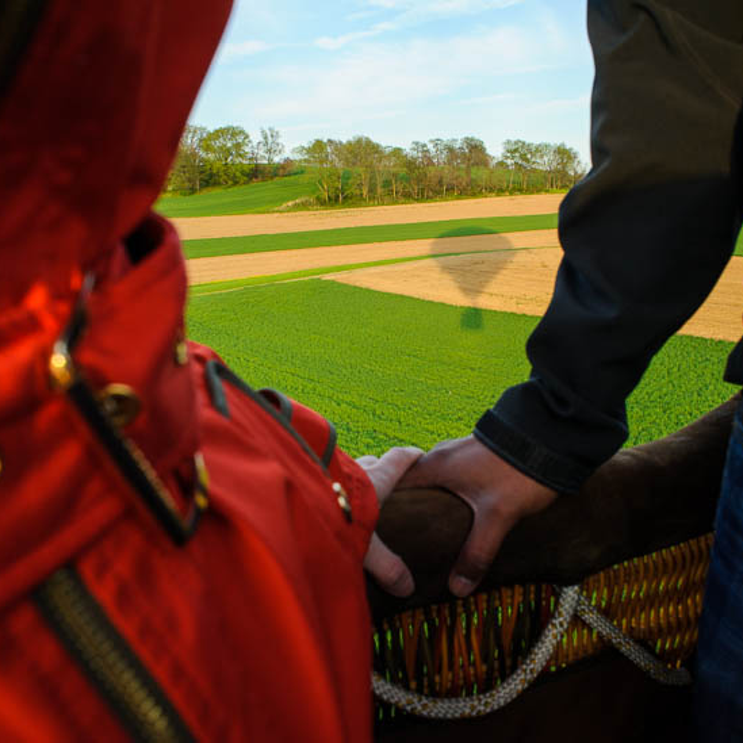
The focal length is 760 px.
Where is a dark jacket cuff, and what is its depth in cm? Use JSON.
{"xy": [531, 456], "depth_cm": 52.2}
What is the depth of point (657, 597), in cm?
58.6
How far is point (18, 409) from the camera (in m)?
0.29
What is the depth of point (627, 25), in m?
0.53
